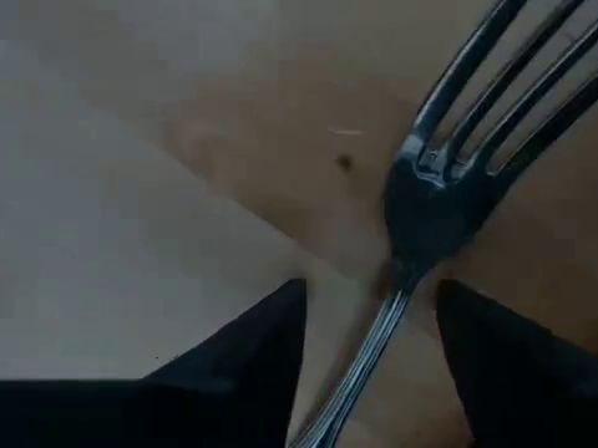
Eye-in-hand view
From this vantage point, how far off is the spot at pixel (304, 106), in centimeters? 8.9 cm
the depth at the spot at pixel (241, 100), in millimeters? 91 mm
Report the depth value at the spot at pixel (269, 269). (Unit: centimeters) 10.8 cm
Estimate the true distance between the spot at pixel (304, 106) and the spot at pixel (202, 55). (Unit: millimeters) 24 mm
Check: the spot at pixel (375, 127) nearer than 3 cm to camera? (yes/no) No
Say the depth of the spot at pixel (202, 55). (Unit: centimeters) 8.9 cm
